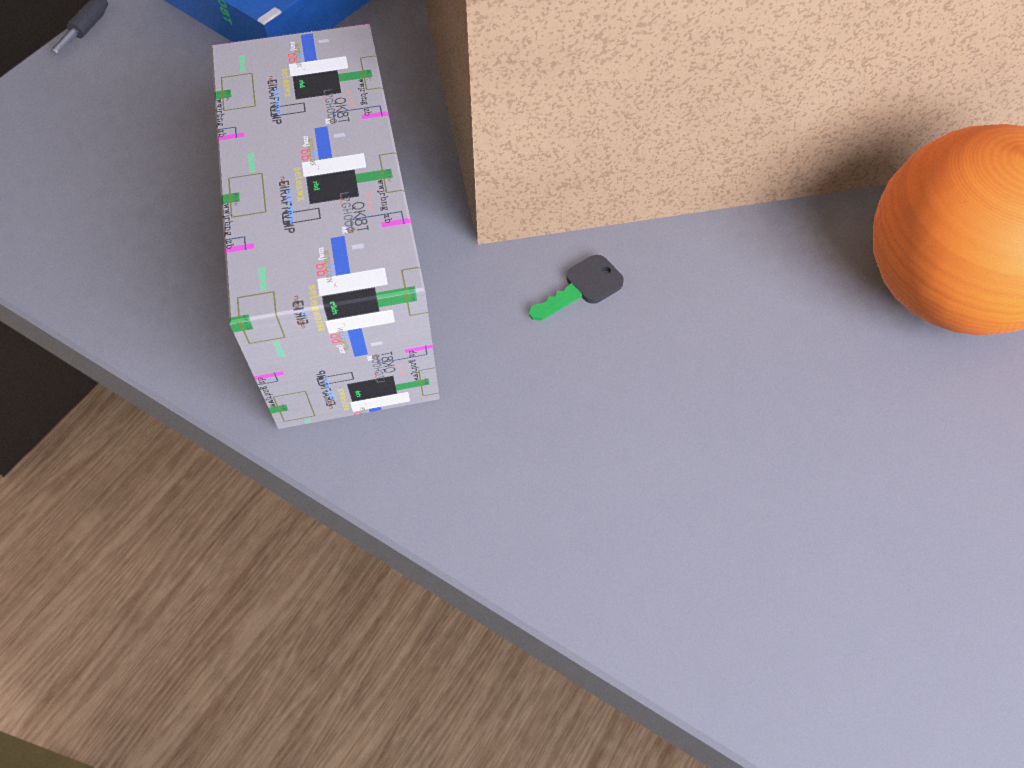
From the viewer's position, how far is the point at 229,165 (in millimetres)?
319

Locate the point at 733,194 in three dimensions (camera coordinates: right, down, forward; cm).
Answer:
(9.8, -8.4, 39.7)

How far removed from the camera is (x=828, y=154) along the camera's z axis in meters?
0.386

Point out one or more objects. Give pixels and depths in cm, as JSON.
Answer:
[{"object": "plug", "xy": [81, 23], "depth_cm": 45.7}]

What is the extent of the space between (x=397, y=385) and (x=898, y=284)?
196mm

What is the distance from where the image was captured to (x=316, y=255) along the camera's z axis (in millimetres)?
298

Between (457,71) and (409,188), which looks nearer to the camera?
(457,71)

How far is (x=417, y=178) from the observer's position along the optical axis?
413mm

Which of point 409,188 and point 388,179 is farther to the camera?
point 409,188

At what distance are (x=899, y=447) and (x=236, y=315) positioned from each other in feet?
0.806

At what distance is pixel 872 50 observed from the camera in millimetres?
340

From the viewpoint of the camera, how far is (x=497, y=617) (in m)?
0.314

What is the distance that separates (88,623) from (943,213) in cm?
93.2

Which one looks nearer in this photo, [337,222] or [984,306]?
[337,222]

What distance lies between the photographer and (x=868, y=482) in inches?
13.16

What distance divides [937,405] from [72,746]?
0.883 metres

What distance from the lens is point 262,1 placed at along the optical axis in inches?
17.17

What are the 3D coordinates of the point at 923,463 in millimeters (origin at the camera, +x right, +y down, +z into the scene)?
(155, 30, 338)
